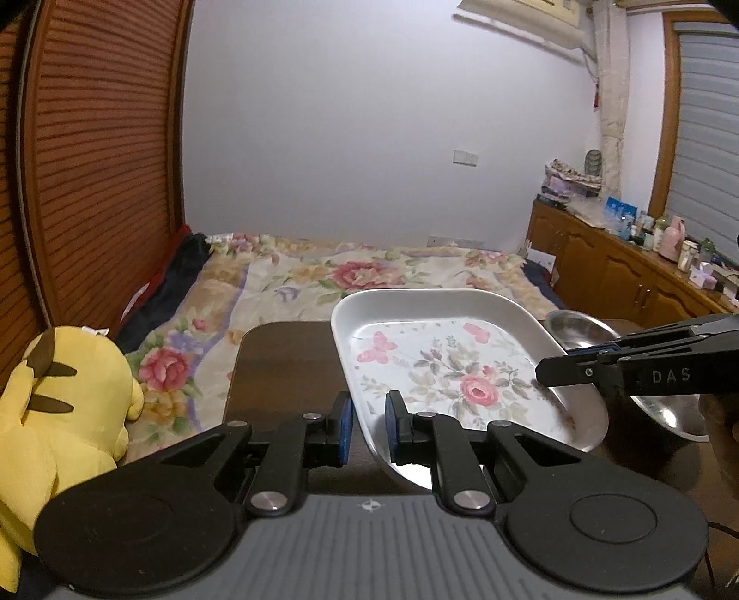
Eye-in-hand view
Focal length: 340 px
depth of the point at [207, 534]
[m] Depth: 0.047 meters.
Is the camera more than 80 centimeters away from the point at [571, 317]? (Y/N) N
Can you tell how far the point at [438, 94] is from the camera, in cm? It's about 175.0 centimeters away.
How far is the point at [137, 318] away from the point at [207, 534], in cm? approx 85.3 centimeters
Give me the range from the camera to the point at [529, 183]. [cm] Looks like 209.6 centimeters.
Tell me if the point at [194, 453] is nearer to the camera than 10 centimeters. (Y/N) Y
